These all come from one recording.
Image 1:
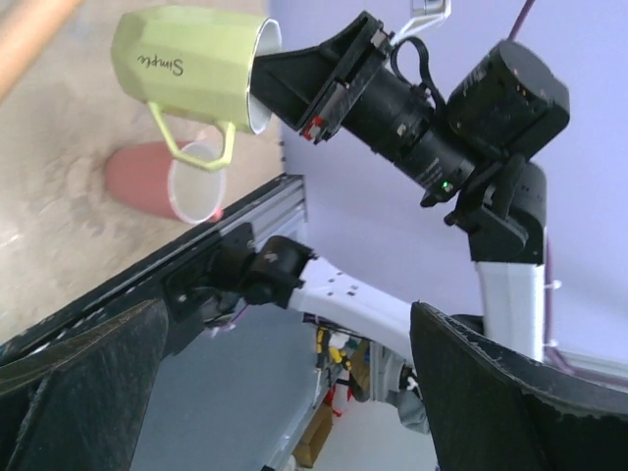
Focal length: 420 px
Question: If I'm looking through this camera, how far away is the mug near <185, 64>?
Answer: 11.4 inches

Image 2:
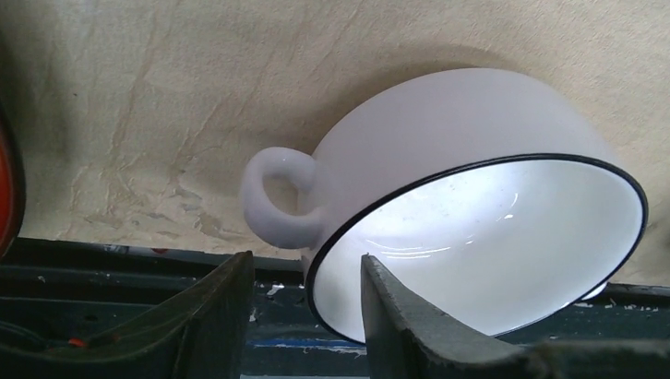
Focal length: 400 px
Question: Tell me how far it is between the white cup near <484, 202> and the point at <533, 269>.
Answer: 1.3 inches

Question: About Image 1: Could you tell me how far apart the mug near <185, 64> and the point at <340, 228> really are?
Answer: 23.2 inches

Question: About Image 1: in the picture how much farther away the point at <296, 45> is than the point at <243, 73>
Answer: 18.0 inches

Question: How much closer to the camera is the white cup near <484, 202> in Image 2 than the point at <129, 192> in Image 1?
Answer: 10.1 inches

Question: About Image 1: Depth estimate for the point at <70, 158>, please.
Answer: 15.8 inches

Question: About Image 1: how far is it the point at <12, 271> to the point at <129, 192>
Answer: 4.9 inches

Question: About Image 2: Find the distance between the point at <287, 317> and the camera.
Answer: 9.2 inches

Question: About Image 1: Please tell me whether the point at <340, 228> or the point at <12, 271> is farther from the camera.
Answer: The point at <340, 228>

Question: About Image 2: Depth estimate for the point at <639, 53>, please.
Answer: 5.5 inches

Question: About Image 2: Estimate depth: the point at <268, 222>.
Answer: 4.2 inches

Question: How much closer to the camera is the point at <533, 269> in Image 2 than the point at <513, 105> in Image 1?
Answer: 4.6 inches

